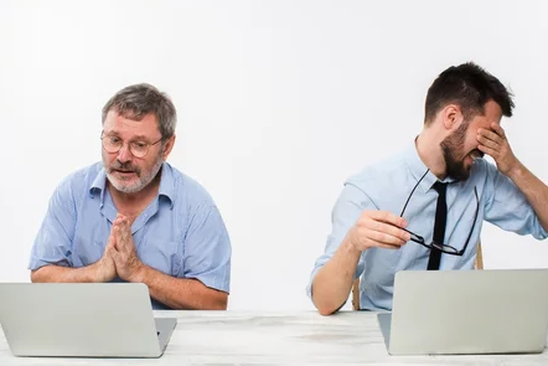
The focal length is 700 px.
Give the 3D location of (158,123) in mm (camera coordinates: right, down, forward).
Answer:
(-395, -203, 2357)

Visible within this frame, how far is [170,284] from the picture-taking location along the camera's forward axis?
2147mm

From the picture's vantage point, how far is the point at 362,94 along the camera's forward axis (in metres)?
2.63

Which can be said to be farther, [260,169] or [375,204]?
[260,169]

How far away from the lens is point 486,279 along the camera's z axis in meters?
1.41

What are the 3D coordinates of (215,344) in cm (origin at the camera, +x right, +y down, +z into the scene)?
(-13, 37, 159)

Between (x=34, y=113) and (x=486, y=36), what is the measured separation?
5.71 ft

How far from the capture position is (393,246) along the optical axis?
5.42 feet

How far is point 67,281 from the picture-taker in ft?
7.01

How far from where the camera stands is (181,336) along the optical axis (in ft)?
5.35

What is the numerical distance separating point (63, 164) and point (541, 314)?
1.88 meters

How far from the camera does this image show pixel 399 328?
1481 mm

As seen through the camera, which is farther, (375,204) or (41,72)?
(41,72)

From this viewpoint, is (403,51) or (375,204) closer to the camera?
(375,204)

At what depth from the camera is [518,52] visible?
258 centimetres

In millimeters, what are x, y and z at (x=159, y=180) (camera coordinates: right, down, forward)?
(-389, -8, 2348)

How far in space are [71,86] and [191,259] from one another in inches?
35.7

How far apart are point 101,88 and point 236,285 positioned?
3.09ft

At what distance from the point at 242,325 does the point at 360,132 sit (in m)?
1.17

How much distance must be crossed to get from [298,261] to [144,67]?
0.97m

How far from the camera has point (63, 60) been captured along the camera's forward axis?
2665 mm
